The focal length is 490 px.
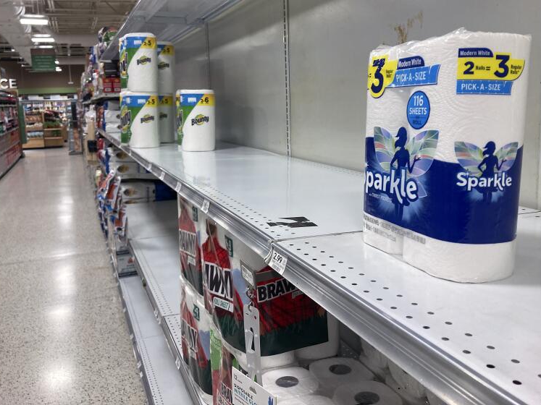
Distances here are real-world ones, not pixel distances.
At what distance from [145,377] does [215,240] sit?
115 centimetres

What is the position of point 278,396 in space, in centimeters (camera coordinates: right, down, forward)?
(2, 44, 110)

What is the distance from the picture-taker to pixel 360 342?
1.30 metres

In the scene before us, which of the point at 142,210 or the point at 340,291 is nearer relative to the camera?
the point at 340,291

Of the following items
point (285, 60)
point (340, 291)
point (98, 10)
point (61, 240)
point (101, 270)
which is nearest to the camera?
point (340, 291)

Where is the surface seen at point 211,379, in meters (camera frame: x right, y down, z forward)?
(-0.18, 0.54, 1.48)

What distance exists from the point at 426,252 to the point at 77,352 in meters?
2.52

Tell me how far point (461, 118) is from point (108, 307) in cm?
311

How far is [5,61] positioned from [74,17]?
396 inches

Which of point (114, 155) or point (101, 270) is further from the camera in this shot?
point (101, 270)

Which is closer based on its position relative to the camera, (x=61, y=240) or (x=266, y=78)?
(x=266, y=78)

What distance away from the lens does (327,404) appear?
108 cm

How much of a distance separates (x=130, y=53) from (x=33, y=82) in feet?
76.4

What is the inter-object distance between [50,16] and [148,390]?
14.7 m

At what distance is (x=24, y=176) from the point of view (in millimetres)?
9994

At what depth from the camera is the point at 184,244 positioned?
1.66 meters

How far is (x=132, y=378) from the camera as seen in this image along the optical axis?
2420 mm

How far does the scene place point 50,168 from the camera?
448 inches

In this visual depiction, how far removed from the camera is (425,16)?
1214mm

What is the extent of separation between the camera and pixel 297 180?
1.43 meters

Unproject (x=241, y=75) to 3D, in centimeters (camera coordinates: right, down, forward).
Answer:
(-15, -66, 254)

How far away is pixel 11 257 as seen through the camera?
444 cm

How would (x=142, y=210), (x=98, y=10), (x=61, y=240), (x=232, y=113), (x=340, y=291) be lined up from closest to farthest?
(x=340, y=291), (x=232, y=113), (x=142, y=210), (x=61, y=240), (x=98, y=10)
